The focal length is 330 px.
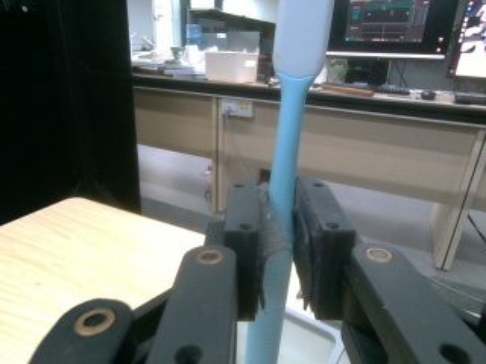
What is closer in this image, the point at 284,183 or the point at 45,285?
the point at 284,183

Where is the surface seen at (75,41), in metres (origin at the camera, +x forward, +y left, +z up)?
(1.279, 0.651, 0.546)

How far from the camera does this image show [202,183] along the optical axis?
7.733 ft

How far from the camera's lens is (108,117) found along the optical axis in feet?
4.518

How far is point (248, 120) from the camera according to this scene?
5.421 feet

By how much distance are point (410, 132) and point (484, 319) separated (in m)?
1.481

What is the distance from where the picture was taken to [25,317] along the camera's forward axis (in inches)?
14.44

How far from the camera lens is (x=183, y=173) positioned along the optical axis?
247.8 cm

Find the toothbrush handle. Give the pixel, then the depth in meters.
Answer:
[291,143], 0.090 meters

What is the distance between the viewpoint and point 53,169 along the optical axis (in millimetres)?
1424

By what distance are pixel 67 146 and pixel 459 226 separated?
1760 millimetres

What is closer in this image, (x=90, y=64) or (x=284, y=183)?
(x=284, y=183)

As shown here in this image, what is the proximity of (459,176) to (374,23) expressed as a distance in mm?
839

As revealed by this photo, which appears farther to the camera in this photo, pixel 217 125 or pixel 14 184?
pixel 217 125

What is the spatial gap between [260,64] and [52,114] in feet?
3.409

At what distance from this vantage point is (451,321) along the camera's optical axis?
52 millimetres

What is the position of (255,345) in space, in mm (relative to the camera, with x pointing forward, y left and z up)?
(97, -4, -48)

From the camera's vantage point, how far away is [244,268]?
7.7 centimetres
